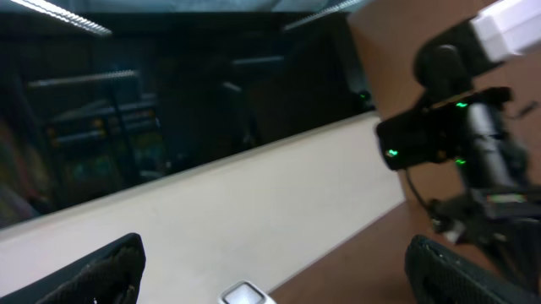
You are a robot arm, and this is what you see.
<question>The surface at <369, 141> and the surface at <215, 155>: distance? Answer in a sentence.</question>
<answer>The distance is about 0.59 m.</answer>
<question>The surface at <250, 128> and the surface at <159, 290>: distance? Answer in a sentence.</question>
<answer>The distance is about 0.47 m.</answer>
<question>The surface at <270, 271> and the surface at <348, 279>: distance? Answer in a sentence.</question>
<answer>The distance is about 0.21 m.</answer>
